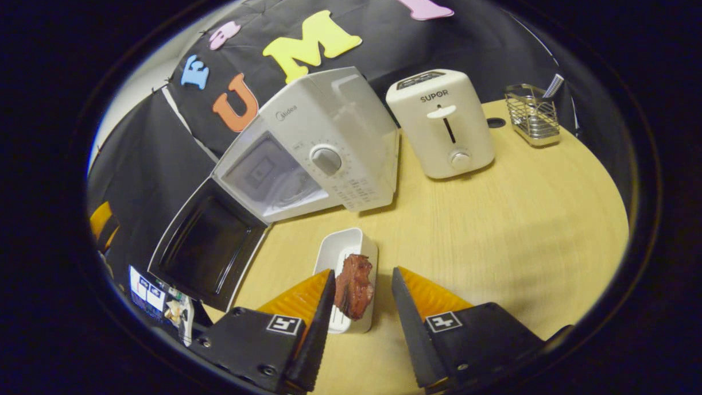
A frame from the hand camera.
Point to a white toaster, then give the depth in cm. -> (442, 123), 19.2 cm
In terms of distance from the camera, does point (491, 126) exceed point (380, 80)? Reply YES or NO. -> NO.
Point to a microwave. -> (318, 154)
